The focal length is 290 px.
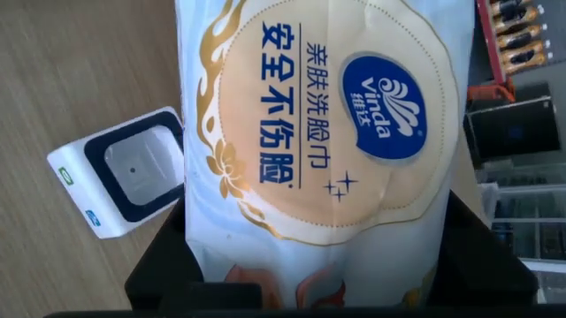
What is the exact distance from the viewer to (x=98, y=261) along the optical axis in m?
0.29

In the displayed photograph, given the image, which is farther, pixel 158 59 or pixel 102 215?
pixel 158 59

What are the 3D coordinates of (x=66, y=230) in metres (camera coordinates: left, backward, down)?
(0.209, -0.276, 0.071)

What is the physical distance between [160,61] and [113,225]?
0.691 feet

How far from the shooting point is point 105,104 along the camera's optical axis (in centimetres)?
31.0

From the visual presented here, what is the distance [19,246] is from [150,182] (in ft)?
0.40

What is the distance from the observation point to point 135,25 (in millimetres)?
343

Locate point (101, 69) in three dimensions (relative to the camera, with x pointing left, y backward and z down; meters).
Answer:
(0.197, -0.311, -0.099)

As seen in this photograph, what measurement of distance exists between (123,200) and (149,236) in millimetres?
82

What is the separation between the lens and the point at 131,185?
0.883 feet

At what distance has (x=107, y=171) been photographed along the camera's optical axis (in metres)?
0.26

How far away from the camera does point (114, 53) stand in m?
0.32

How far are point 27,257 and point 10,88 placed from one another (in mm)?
155

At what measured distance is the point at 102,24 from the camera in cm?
31.6

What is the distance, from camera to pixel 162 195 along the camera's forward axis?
0.943ft

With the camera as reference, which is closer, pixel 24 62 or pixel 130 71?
pixel 24 62

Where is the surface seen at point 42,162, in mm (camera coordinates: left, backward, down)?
(225, -267, 3)

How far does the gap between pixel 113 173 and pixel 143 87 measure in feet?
0.42

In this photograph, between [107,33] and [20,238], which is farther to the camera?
[107,33]

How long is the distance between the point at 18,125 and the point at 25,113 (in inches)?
0.51

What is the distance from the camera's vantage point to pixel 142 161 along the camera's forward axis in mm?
276
